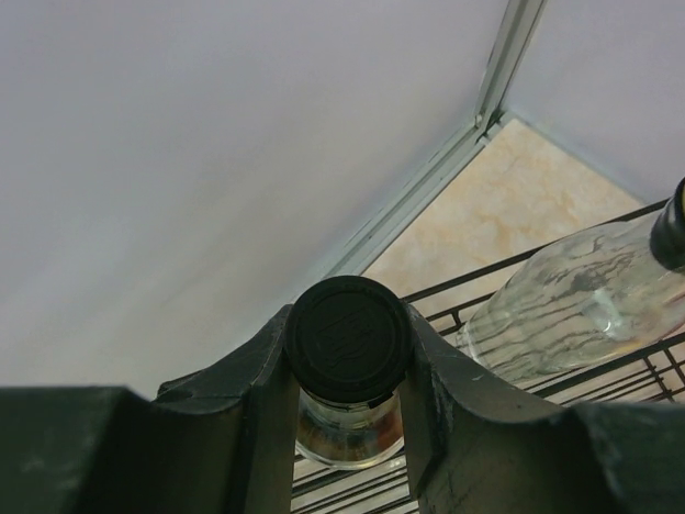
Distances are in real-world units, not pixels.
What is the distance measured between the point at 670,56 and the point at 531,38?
149 mm

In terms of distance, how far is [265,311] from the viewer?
0.516 metres

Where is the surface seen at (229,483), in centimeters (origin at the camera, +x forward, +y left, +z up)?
(6.4, 1.7, -3.4)

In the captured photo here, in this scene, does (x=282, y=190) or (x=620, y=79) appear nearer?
(x=282, y=190)

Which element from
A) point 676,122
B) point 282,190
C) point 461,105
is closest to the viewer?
point 282,190

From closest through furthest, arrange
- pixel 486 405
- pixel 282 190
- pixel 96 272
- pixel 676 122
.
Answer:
pixel 486 405 < pixel 96 272 < pixel 282 190 < pixel 676 122

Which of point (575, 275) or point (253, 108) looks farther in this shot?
point (253, 108)

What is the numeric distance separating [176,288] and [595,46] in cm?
49.9

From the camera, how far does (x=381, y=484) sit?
0.445 metres

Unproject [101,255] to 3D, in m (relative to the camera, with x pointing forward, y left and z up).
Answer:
(0.252, 0.141, 0.001)

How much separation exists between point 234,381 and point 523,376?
0.214m

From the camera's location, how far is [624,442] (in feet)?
0.102

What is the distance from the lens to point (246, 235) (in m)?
0.369

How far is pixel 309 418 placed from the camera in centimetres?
14.2

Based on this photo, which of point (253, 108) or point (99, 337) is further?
point (99, 337)

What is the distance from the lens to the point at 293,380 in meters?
0.114

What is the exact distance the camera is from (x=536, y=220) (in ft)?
1.784

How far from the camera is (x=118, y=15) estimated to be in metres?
0.171

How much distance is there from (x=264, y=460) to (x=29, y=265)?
20.2 centimetres

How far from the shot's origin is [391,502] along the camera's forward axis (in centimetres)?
43.9

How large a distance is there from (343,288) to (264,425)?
41 mm

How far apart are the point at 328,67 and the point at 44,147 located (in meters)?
0.186

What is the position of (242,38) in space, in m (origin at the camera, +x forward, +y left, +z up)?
(0.226, 0.053, 0.115)
